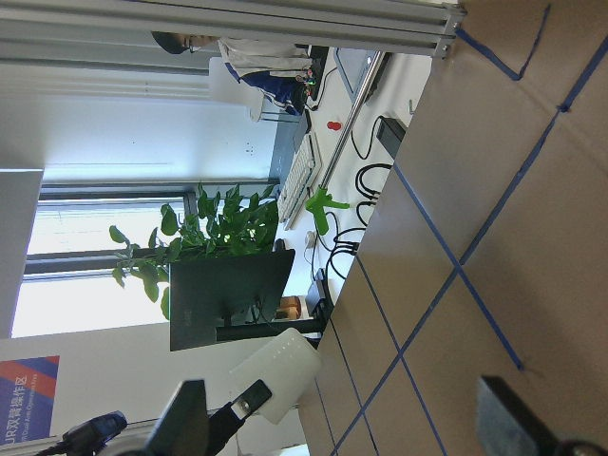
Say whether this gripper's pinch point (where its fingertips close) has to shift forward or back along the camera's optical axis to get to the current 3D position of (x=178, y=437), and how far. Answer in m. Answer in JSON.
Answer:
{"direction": "back", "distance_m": 0.046}

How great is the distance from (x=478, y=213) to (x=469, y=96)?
0.16m

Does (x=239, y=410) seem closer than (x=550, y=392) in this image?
Yes

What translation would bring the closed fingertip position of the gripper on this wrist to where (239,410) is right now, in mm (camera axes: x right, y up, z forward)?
(-78, -126, 285)

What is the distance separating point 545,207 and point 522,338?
6.21 inches

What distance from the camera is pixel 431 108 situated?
66.8 cm

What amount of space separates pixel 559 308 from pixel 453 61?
0.35 m

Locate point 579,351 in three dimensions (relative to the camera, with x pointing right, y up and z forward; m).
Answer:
(0.279, -0.127, 0.450)

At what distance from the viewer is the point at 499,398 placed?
0.419 ft

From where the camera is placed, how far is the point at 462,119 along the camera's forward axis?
60.4 centimetres

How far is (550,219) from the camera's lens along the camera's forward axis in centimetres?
47.6

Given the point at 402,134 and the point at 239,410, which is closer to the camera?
the point at 239,410

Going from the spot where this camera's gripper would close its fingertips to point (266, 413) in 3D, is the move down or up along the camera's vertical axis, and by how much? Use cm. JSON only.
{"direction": "down", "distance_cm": 13.7}

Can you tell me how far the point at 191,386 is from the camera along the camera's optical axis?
0.454 feet

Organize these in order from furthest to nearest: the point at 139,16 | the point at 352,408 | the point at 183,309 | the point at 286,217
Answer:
the point at 286,217 > the point at 183,309 > the point at 352,408 > the point at 139,16

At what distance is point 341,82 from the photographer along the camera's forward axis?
3.738ft

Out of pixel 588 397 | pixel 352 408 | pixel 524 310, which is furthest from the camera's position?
pixel 352 408

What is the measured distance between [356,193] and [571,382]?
70.7 cm

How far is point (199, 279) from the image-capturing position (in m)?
1.12

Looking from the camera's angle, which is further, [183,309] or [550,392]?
[183,309]

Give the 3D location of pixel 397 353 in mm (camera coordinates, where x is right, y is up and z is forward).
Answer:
(166, -229, 803)

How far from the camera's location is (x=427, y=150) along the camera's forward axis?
68.4 cm

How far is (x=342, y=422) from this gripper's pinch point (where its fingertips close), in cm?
99.9

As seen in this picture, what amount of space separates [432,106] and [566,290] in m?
0.33

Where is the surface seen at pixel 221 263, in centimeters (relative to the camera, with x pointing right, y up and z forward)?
(-20.9, -8.8, 109.8)

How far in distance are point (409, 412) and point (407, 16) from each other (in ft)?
2.07

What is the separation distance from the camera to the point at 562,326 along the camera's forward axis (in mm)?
468
